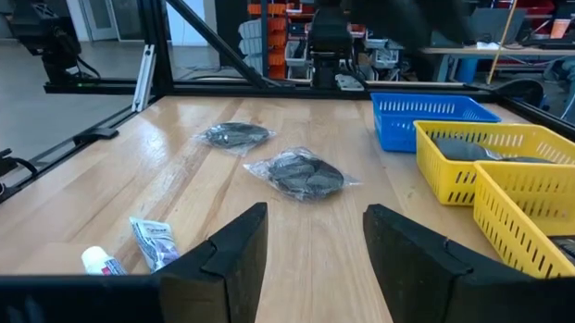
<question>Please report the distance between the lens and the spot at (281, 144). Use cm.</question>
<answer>around 48.3 cm</answer>
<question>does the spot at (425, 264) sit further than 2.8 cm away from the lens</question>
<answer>yes</answer>
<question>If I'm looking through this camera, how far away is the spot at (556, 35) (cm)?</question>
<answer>around 229.3 cm</answer>
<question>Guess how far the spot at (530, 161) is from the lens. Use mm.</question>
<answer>around 336 mm</answer>
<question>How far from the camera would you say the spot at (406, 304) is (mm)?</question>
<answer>around 76 mm</answer>
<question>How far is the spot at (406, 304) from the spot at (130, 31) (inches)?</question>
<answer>around 176.6 in</answer>
